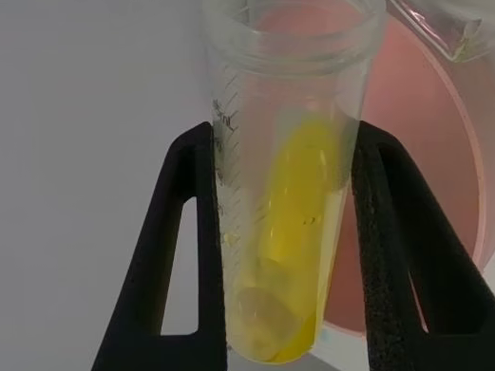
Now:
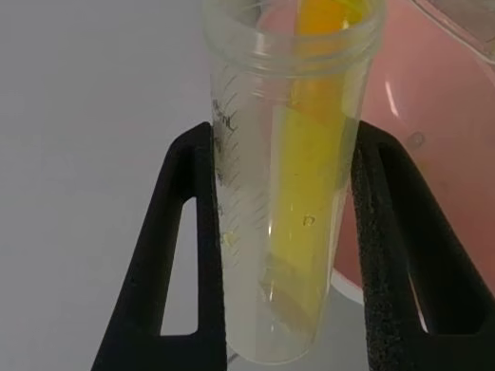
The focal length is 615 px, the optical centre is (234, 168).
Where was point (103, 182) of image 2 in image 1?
[67, 170]
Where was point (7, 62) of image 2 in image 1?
out of view
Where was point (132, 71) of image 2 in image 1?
[115, 69]
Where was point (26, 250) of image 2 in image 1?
out of view
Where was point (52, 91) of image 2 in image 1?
[35, 70]
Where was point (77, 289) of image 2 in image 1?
[21, 274]
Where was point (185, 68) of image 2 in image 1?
[166, 78]
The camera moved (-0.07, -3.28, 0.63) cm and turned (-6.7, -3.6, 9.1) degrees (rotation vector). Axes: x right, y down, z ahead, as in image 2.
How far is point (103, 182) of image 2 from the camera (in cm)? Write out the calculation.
In image 1: (67, 170)
Lens distortion: small
With the camera's turn undone = (67, 170) rotated by (6.7, 3.6, -9.1) degrees = (104, 122)
Disparity in y = 122 − 182 = -60 px
Pixels from centre = 122 − 168 = -46 px
Depth = (focal length × move down − pixels from centre × move ahead) ÷ disparity = (615 × (-3.28) − (-46) × 0.63) ÷ (-60) = (-2017.2 − (-28.98)) ÷ (-60) = -1988.22 ÷ (-60) = 33.1 cm
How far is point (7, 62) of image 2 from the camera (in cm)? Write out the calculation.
In image 1: out of view, so can't triangulate
Depth by eye ≈ 28.6 cm
